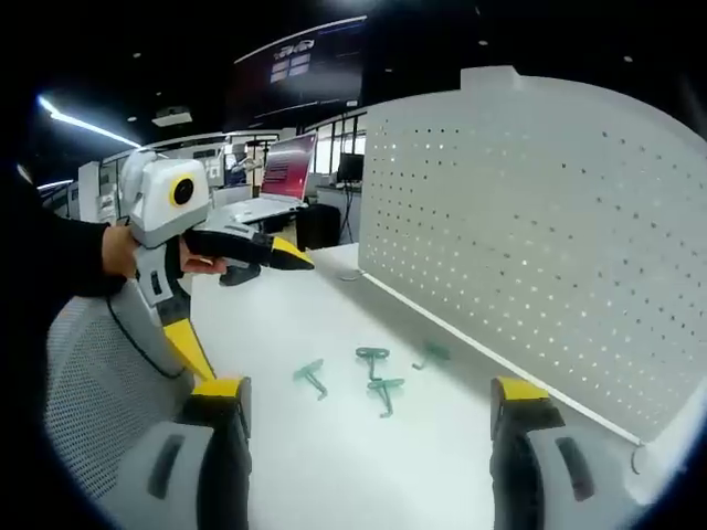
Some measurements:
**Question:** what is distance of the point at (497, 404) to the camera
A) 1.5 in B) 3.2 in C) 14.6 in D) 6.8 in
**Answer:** B) 3.2 in

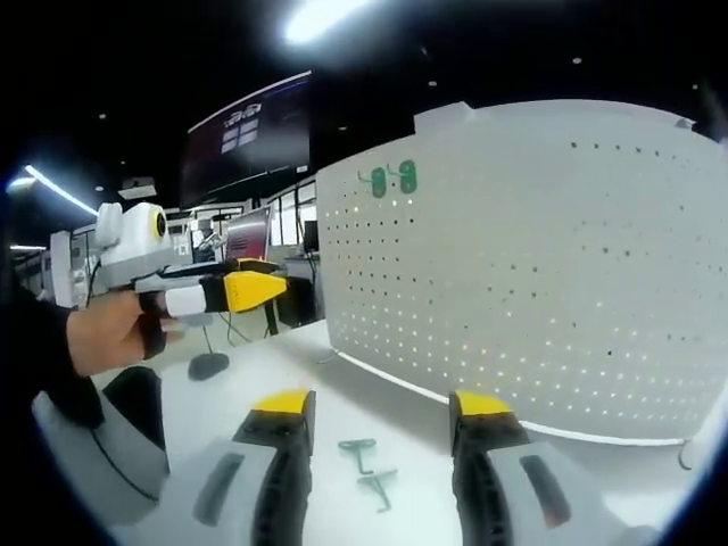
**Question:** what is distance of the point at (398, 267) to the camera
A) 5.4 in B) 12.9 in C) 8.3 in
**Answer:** B) 12.9 in

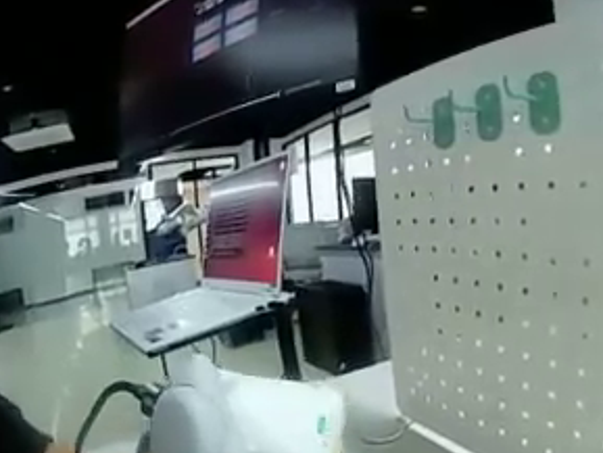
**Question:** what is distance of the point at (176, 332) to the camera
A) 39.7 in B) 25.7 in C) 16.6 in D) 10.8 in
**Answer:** B) 25.7 in

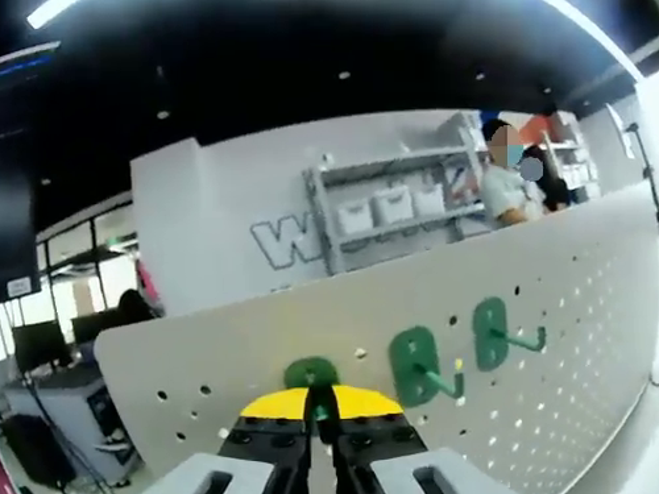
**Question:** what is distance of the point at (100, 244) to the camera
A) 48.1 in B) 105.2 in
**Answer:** B) 105.2 in

